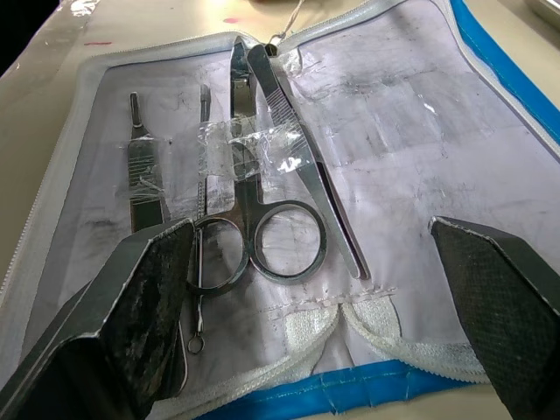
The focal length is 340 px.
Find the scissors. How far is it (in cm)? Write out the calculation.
Position in the image: (249, 213)
Opposite edges: (210, 215), (320, 266)
Span in the image = sqrt((320 - 210)^2 + (266 - 215)^2) = 121 px
Physical span: about 3.6 cm
Depth = focal length * physical span / span in the image = 340 * 3.6 / 121 = 10.1 cm
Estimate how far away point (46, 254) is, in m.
0.102
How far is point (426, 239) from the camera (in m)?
0.095
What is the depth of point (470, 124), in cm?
11.9
